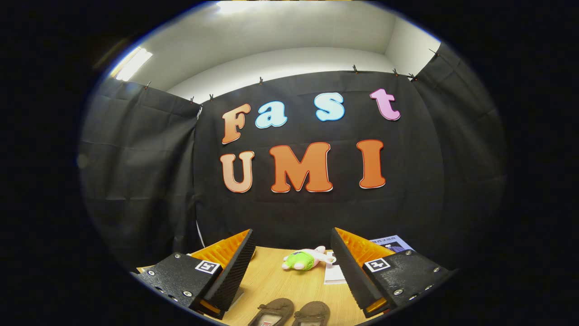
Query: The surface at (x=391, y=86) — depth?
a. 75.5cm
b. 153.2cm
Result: a.
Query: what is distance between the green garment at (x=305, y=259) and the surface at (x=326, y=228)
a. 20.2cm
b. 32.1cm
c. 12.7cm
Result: b.
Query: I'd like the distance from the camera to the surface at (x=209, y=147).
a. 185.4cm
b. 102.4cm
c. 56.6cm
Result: b.
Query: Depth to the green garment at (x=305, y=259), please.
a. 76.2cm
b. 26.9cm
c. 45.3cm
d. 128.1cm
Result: c.
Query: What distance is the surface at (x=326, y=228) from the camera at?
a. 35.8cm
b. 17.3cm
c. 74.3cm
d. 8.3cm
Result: c.
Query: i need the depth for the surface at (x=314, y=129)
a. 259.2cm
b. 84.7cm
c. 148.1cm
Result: b.
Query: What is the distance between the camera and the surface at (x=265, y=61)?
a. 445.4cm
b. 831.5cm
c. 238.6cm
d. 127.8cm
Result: d.
